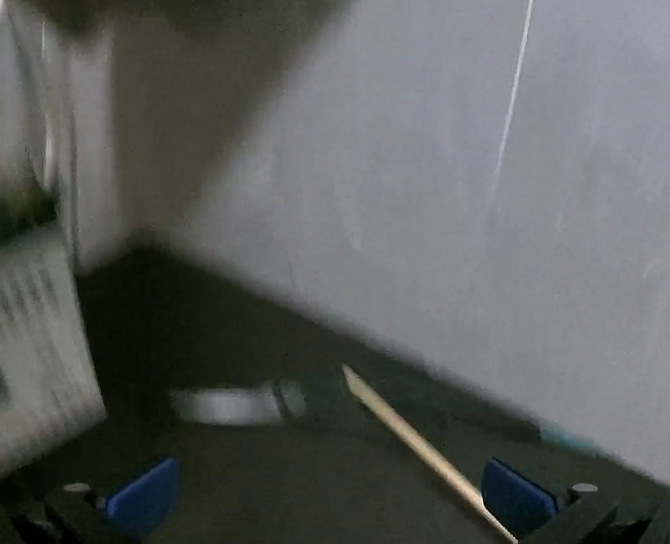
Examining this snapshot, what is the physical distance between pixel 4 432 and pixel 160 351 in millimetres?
145

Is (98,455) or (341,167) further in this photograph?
(341,167)

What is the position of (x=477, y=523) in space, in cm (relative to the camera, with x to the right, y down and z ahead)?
(9.0, 15.4, 25.5)

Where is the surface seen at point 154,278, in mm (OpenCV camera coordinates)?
(-177, 3, 444)

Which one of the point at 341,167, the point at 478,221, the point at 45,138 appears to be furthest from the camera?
the point at 45,138

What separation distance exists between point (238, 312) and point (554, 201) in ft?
0.90

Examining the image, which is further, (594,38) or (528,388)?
(528,388)

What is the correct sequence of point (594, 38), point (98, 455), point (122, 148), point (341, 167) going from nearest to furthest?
point (594, 38), point (98, 455), point (341, 167), point (122, 148)

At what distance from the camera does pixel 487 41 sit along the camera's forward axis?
25.8cm

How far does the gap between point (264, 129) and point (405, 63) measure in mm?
136

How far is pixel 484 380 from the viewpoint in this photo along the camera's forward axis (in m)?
0.35

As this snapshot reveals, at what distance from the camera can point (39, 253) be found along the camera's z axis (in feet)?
0.75

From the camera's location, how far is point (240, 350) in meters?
0.37

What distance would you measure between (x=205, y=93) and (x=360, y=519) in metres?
0.36

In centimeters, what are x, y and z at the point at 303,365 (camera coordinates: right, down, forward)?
(-2.5, 7.2, 36.2)

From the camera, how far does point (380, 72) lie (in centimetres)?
30.5

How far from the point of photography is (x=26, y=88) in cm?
52.9

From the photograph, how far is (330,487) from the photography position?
0.27m

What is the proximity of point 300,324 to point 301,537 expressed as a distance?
7.83 inches

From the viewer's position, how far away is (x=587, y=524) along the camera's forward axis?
0.07m

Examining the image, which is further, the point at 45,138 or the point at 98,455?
the point at 45,138

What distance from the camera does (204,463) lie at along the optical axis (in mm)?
273

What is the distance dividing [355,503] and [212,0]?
402 mm
